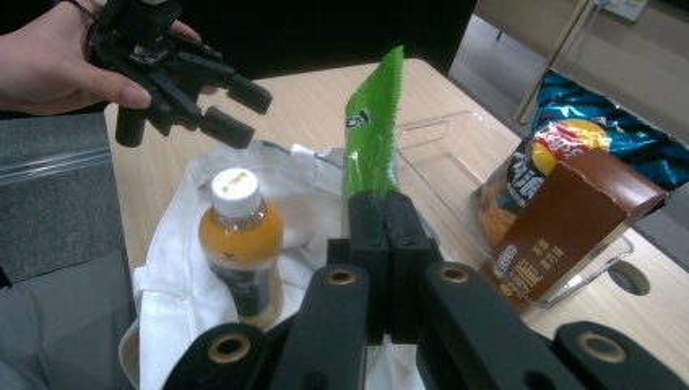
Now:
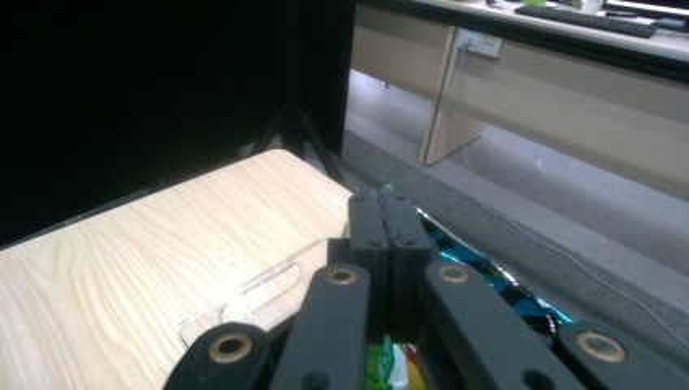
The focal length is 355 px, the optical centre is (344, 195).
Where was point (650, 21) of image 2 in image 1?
out of view
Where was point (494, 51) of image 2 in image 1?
[634, 13]
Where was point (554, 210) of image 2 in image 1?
hidden
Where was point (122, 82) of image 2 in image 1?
out of view
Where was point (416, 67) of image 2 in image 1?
[540, 20]
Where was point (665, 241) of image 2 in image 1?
out of view
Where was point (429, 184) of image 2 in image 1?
hidden
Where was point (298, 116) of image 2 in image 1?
[411, 47]
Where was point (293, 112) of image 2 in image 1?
[407, 43]
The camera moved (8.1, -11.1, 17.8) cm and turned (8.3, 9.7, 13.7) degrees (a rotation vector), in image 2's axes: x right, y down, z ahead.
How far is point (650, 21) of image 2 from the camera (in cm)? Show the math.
Same point in image 1: out of view, so can't triangulate
Depth by eye ≈ 124.7 cm
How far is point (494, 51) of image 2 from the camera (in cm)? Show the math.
Same point in image 1: (634, 13)
Lens distortion: small
Without the rotation = (634, 13) rotated by (-8.3, -9.7, -13.7) degrees = (495, 42)
Parallax in y = 42 − 51 = -9 px, too small to triangulate
Depth by eye ≈ 131.6 cm
